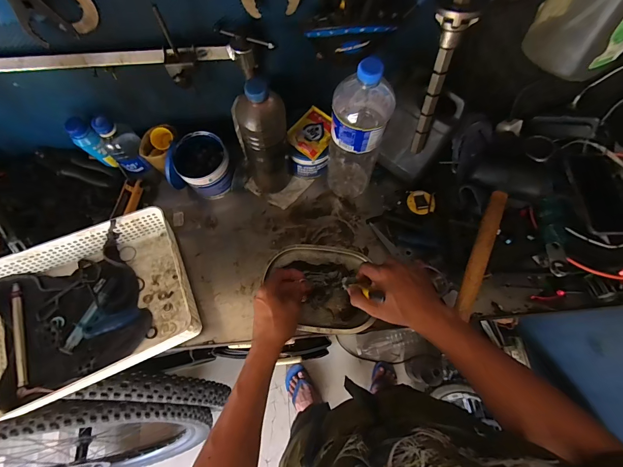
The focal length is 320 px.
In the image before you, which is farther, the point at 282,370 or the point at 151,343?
the point at 282,370

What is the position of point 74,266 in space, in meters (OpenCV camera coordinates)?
(-0.448, 0.063, 0.607)

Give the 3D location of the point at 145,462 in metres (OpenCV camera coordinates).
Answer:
(-0.588, 0.810, 1.138)

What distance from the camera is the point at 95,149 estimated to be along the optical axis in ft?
1.963

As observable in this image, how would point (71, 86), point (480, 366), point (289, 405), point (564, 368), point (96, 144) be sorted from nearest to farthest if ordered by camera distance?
point (480, 366) < point (71, 86) < point (96, 144) < point (564, 368) < point (289, 405)

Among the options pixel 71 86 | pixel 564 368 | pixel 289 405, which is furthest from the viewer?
pixel 289 405

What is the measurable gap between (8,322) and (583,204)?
0.998 m

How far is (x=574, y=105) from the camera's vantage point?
59.1 centimetres

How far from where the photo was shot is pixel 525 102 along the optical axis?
58.6 centimetres

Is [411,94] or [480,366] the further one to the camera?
[411,94]

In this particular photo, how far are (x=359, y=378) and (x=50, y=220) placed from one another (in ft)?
3.791

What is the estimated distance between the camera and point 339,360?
132.0 cm

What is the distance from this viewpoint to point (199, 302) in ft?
1.986

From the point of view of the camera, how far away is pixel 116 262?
0.603m

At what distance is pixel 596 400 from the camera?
2.475 ft

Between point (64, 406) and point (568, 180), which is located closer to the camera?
point (568, 180)

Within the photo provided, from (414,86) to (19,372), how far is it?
2.680 ft

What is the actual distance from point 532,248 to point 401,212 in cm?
23.5

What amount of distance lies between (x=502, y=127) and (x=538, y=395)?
459mm

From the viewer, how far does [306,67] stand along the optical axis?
55.5 cm

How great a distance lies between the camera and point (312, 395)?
125.0cm

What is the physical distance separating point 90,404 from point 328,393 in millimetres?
844

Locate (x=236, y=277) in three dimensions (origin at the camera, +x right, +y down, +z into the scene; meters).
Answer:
(-0.145, 0.086, 0.619)
